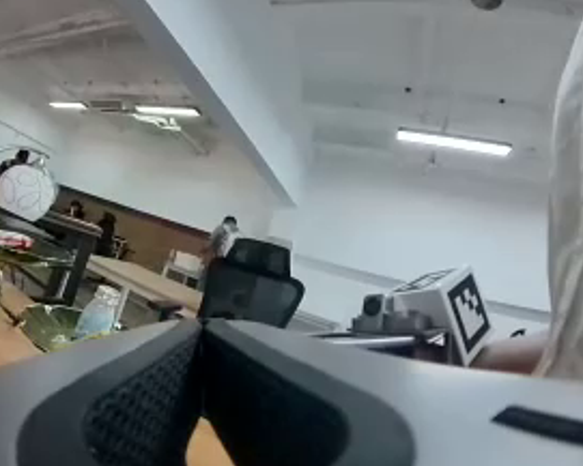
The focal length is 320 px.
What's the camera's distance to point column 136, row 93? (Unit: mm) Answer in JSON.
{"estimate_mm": 4464}
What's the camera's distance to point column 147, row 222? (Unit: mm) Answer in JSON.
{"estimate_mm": 5031}
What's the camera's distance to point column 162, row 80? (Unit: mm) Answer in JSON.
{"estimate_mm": 4261}
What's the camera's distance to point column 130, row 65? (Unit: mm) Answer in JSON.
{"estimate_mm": 3969}
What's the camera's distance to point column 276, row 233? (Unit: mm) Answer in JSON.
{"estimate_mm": 4802}
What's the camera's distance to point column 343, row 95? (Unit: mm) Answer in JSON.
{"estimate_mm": 3910}
